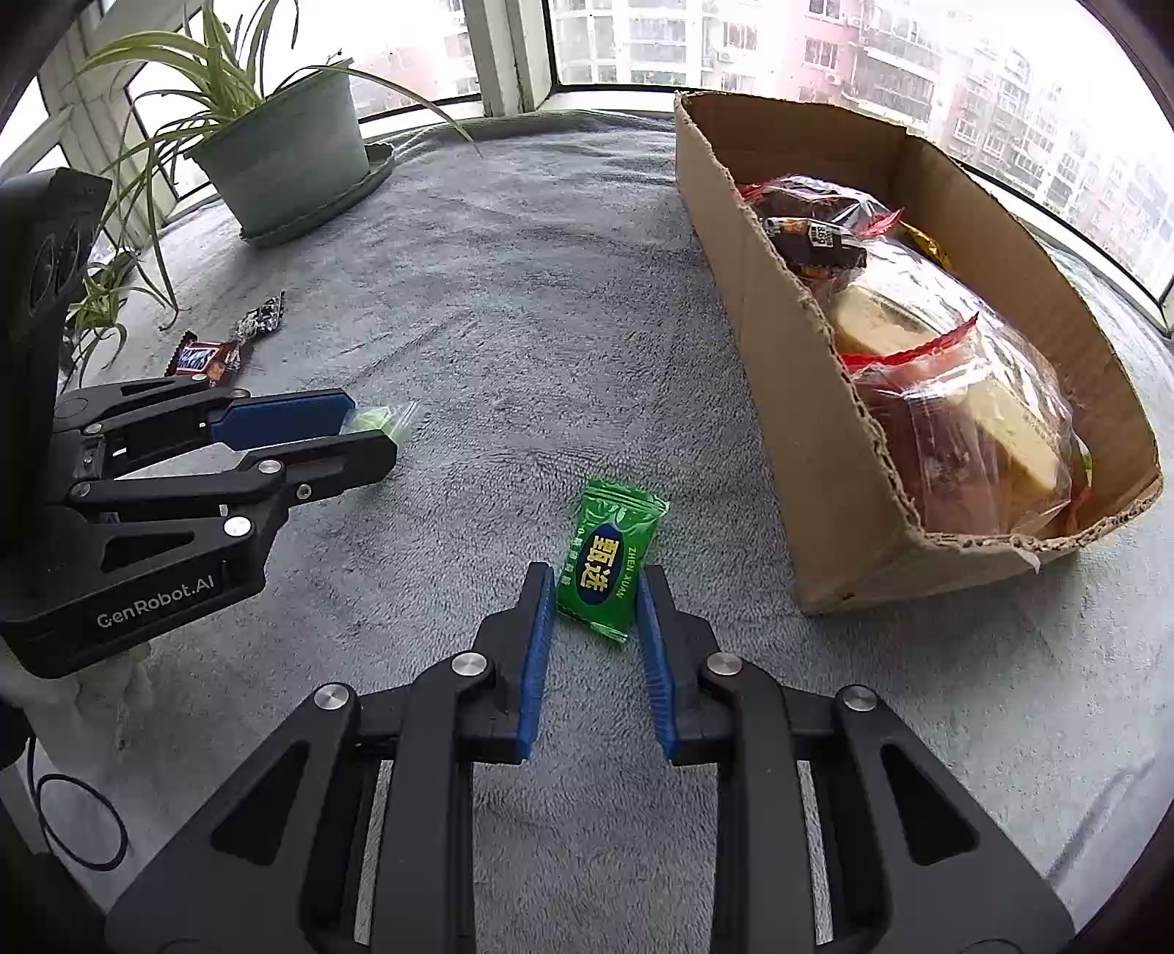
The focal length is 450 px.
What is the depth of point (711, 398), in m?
0.16
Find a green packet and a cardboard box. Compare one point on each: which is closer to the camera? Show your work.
Green packet: at (617, 518), depth ≈ 12.5 cm
Cardboard box: at (858, 541), depth ≈ 8.2 cm
Comparison: 8.2 < 12.5
Closer: cardboard box
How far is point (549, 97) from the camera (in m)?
0.31
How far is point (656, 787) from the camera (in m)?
0.10
